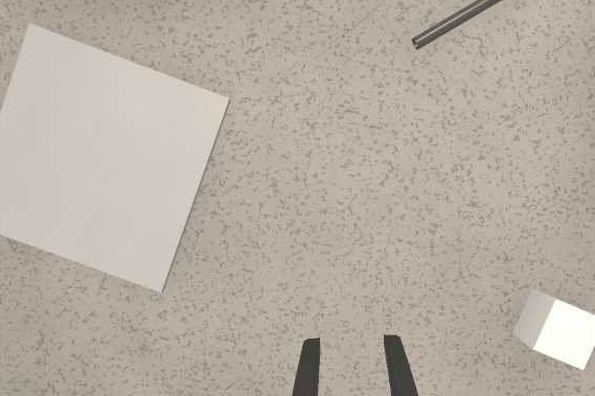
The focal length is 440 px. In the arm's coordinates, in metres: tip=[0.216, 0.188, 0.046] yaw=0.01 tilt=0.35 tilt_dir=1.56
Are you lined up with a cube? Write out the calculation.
Cube: at (558, 329)
Going straight down, the gripper lands at: (349, 311)
Error right in the image ≈ 0.091 m
Error up in the image ≈ -0.006 m
Image right, in the arm's axes = (cos(yaw), sin(yaw)) = (cos(0.01), sin(0.01)) = (1.000, 0.010)
Image up, in the arm's axes = (-sin(yaw), cos(yaw)) = (-0.010, 1.000)
Move = error right × image right + error up × image up = 0.091 × (1.000, 0.010) + (-0.006) × (-0.010, 1.000) = (0.091, -0.005) m
Target = tip + move = (0.216, 0.188) + (0.091, -0.005) = (0.307, 0.183) m
Distance to move = √(0.091² + (-0.005)²) = 0.091 m
Lined up (within 0.02 m)? 0.091 ≥ 0.02, so no
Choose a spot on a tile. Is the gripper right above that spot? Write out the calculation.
Tile: at (96, 159)
Going straight down, the gripper lands at: (349, 311)
Error right in the image ≈ -0.116 m
Error up in the image ≈ 0.080 m
Image right, in the arm's axes = (cos(yaw), sin(yaw)) = (cos(0.01), sin(0.01)) = (1.000, 0.010)
Image up, in the arm's axes = (-sin(yaw), cos(yaw)) = (-0.010, 1.000)
Move = error right × image right + error up × image up = -0.116 × (1.000, 0.010) + 0.080 × (-0.010, 1.000) = (-0.117, 0.079) m
Target = tip + move = (0.216, 0.188) + (-0.117, 0.079) = (0.099, 0.267) m
Distance to move = √((-0.117)² + 0.079²) = 0.141 m
Lined up (within 0.02 m)? 0.141 ≥ 0.02, so no
